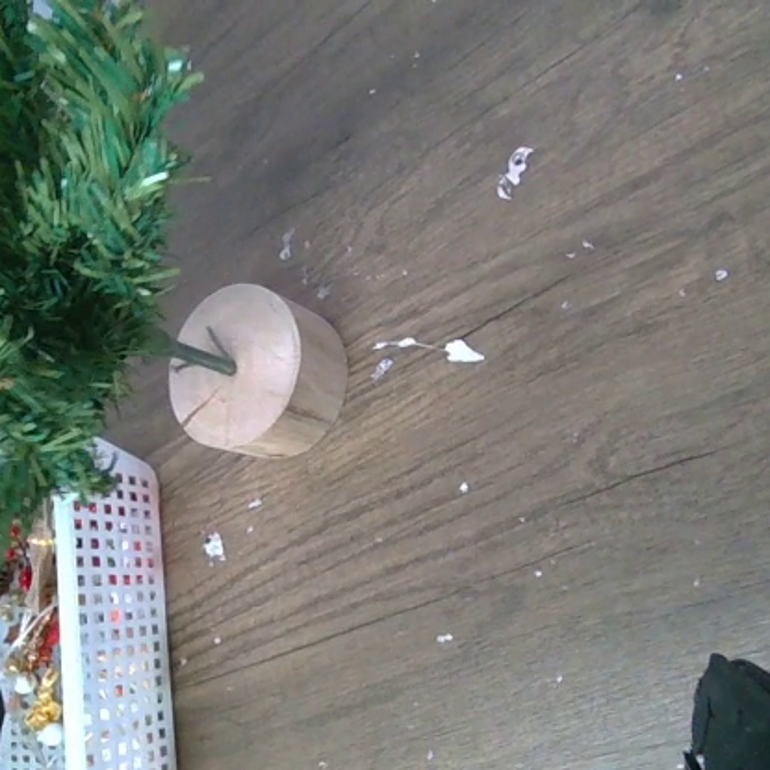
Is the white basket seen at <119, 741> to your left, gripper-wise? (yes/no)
Yes.
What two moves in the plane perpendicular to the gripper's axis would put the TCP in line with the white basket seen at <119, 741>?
Shift 14 cm left and 25 cm down.
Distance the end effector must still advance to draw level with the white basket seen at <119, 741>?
Roughly 22 cm ahead of the tips.
